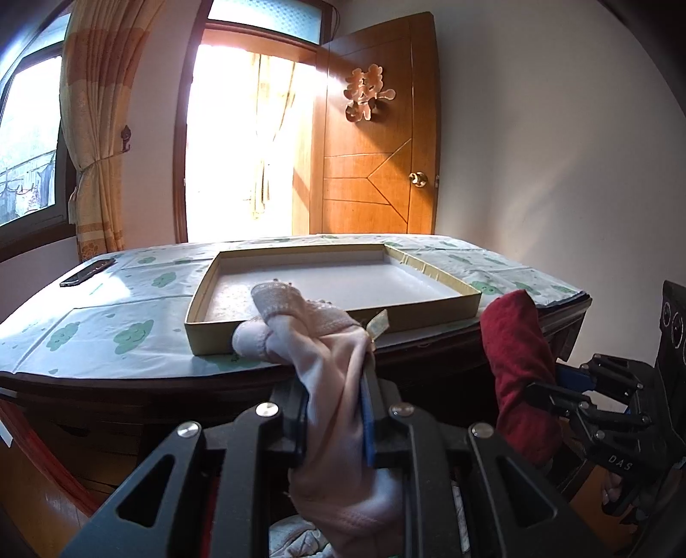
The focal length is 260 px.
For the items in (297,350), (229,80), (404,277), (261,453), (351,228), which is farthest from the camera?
(229,80)

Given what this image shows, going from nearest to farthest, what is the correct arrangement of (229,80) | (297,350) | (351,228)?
(297,350) < (351,228) < (229,80)

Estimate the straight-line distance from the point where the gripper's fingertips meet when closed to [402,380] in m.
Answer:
0.121

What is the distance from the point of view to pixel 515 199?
2.608 feet

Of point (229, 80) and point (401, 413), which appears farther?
point (229, 80)

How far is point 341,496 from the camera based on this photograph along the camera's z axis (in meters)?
0.076

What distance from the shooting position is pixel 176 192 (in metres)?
0.975

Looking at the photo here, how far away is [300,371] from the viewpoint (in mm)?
93

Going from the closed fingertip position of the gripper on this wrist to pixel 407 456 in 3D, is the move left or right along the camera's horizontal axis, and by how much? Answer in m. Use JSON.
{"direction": "right", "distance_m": 0.022}

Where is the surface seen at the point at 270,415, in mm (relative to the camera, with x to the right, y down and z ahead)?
(-21, 39, 76)

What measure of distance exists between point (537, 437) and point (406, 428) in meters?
0.140

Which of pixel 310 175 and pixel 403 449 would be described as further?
pixel 310 175

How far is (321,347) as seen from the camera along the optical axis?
0.332 ft

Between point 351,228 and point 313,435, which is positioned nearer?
point 313,435

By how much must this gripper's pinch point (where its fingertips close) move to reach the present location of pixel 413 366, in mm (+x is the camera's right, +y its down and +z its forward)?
(70, 30, 90)

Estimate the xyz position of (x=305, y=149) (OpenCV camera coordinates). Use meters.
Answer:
(-0.186, -0.883, 1.430)

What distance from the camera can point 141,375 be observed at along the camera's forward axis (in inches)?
6.07

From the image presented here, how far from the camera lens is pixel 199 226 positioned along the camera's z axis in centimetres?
244.3

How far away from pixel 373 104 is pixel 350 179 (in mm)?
410

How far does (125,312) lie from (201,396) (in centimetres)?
18.1

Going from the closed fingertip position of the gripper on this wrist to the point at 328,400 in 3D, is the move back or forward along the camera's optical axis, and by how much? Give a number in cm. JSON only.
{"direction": "back", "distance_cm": 4.3}

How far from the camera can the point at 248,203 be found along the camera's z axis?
2747 millimetres

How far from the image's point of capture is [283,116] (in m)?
2.533

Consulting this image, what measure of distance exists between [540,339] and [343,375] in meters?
0.146

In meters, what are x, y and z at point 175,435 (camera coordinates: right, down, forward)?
(-0.049, 0.043, 0.061)

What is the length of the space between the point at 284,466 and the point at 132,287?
0.390 metres

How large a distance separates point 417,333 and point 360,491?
177 millimetres
